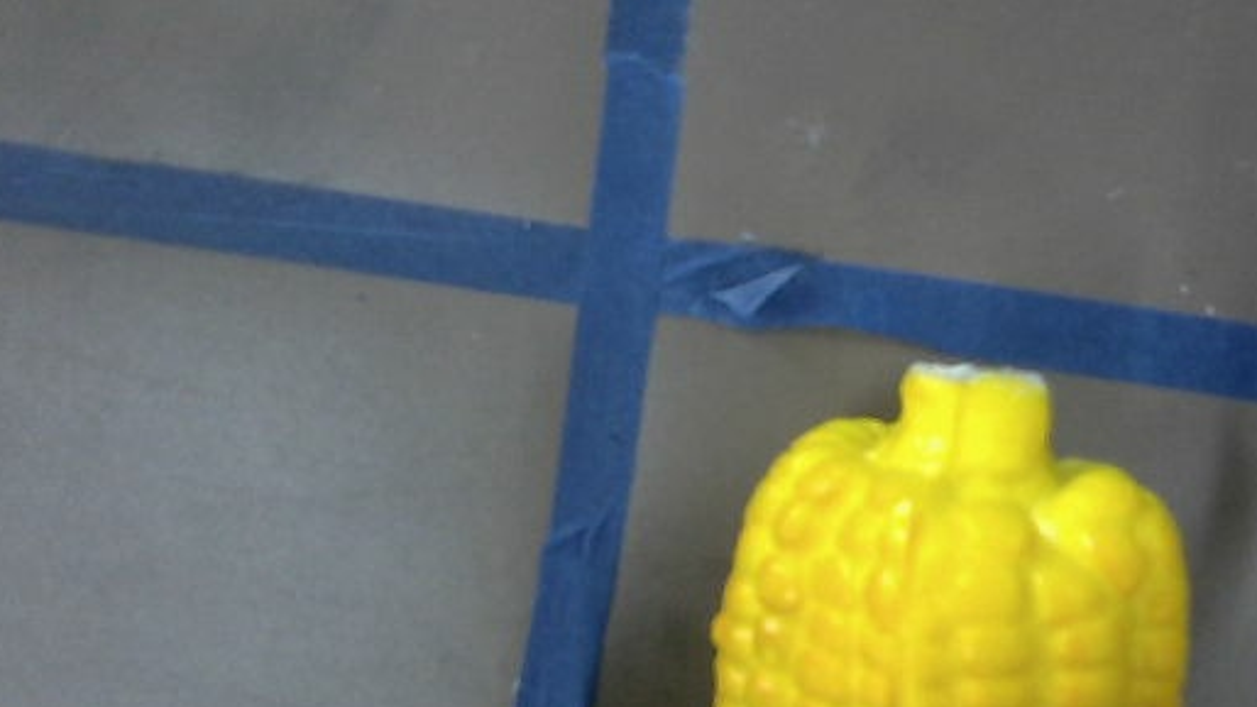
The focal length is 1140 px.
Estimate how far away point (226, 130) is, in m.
0.143
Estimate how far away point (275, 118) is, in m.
0.143
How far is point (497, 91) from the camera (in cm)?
14.3
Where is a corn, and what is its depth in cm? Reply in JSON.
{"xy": [952, 639], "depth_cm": 10.6}
